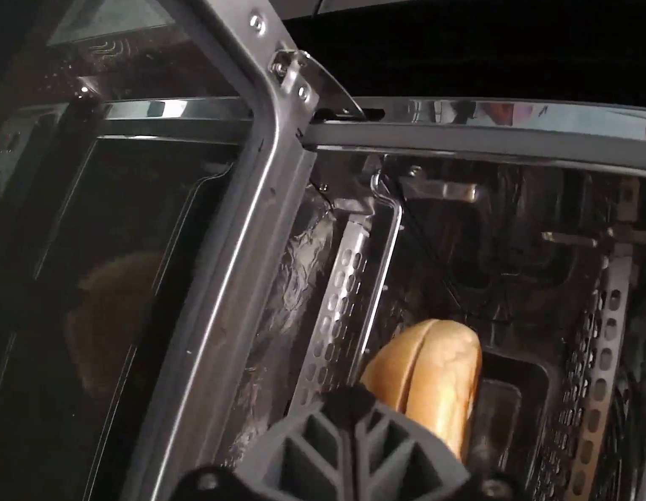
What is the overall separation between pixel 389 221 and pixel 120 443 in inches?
6.66

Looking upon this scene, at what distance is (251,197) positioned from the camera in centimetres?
16.8

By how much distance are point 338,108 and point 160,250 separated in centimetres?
11.1

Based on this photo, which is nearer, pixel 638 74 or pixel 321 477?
pixel 321 477

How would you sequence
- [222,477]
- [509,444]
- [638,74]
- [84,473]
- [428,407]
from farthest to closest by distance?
[509,444]
[84,473]
[638,74]
[428,407]
[222,477]

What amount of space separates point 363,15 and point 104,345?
0.634 feet

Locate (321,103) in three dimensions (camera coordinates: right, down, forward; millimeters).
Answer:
(-1, -66, 187)

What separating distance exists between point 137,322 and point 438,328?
14.6 cm

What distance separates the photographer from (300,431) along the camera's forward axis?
0.09 m

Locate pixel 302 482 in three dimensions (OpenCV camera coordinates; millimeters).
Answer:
(-4, 45, 76)

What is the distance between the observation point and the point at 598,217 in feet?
0.53

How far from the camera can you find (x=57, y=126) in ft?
0.52

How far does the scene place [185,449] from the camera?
0.486 feet

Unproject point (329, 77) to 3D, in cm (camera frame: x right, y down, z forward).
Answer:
(0.2, -7.1, 16.9)

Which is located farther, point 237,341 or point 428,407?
point 237,341

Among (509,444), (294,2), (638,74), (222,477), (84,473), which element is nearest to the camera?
(222,477)

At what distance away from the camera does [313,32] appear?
20.4 cm

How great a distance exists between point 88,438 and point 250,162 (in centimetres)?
14.9

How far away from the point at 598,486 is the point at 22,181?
258mm

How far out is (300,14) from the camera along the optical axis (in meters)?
0.20

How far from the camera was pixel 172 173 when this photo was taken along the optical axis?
0.21m

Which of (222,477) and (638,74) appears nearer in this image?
(222,477)

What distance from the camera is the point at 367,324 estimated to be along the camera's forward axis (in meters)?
0.16
